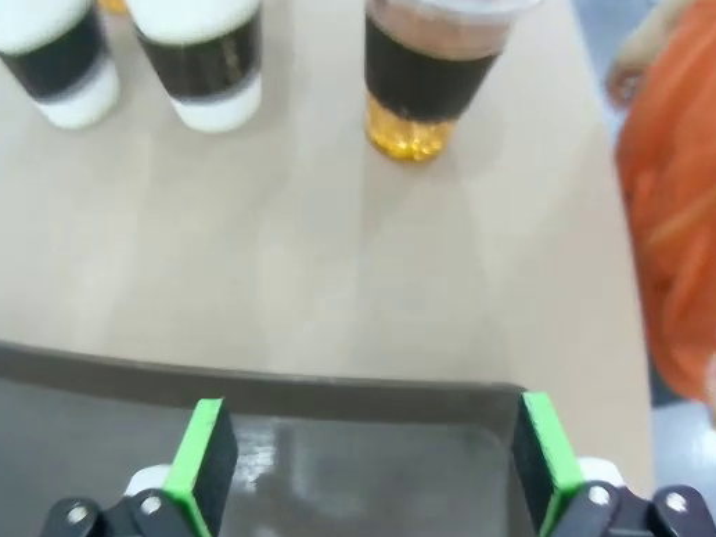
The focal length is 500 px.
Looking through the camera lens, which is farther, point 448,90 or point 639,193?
point 639,193

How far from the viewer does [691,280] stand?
315 mm

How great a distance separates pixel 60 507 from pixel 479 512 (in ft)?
0.711

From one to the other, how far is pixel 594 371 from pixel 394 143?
18.6cm

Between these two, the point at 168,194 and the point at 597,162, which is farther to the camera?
the point at 597,162

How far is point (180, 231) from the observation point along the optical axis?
0.290m

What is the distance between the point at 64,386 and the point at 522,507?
258 millimetres

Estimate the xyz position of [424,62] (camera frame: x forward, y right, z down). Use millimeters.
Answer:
(219, 30, -96)

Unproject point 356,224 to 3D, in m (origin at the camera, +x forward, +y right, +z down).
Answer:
(0.299, -0.001, -0.026)

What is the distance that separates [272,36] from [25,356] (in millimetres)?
279

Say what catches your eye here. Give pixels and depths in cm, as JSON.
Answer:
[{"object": "dome-lidded cup", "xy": [450, 35], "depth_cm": 19.7}]

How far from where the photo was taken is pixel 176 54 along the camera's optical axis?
24.0 centimetres

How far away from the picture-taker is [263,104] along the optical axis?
327 mm

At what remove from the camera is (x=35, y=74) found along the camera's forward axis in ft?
0.820

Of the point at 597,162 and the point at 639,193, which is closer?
the point at 597,162

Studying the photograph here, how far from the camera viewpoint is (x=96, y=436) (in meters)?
0.240

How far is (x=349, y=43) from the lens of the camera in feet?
1.155

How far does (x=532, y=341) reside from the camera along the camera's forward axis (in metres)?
0.280
